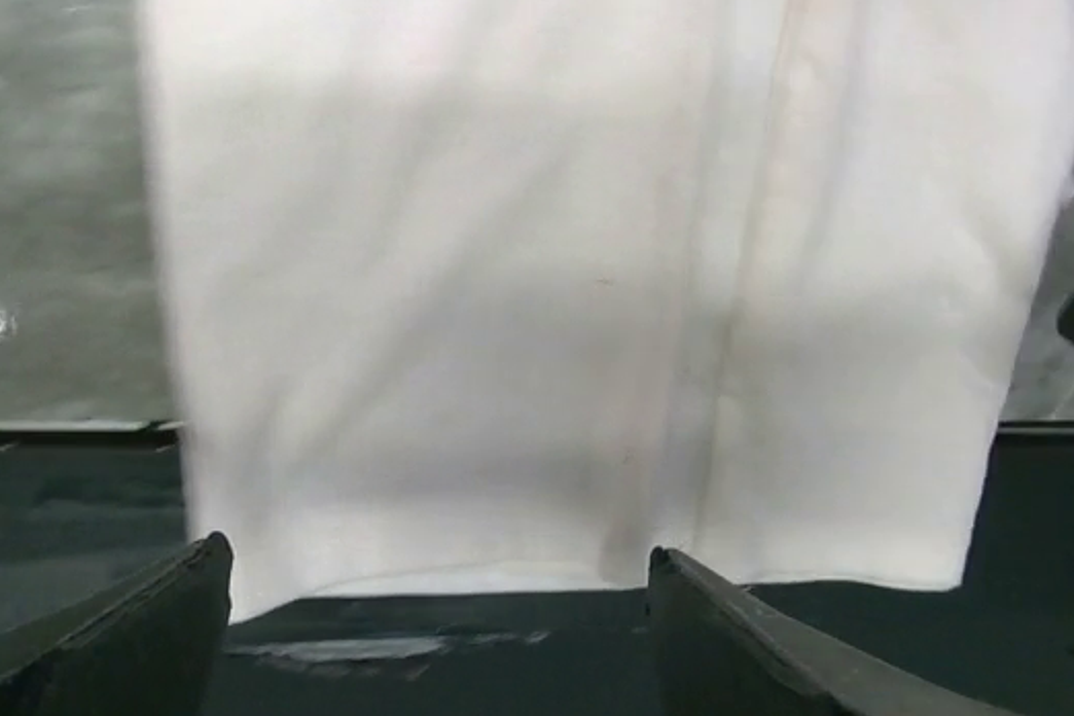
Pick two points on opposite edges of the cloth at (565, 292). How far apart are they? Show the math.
Physical span ≈ 25.8 cm
Endpoints: (165, 292), (1029, 292)
Span in pixels = 1029 - 165 = 864 px
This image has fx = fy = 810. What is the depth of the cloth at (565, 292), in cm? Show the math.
Depth = focal length · physical span / span in pixels = 810 · 25.8 / 864 = 24.2 cm
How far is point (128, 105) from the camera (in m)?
0.19
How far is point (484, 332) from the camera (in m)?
0.23
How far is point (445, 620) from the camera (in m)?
0.25
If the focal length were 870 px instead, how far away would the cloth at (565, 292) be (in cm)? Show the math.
Depth = focal length · physical span / span in pixels = 870 · 25.8 / 864 = 26.0 cm
